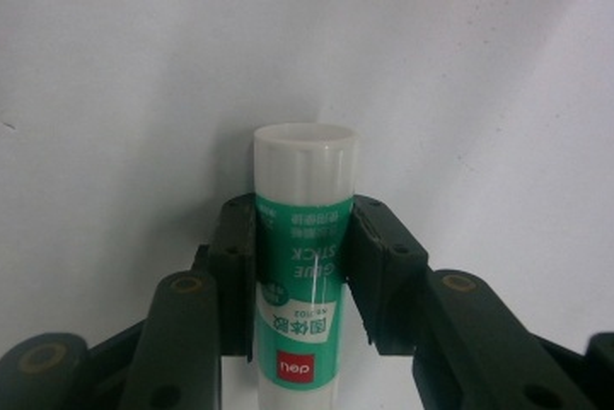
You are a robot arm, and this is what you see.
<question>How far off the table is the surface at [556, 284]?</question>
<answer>It's 0 cm up.</answer>
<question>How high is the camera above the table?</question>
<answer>The camera is at 9 cm.</answer>
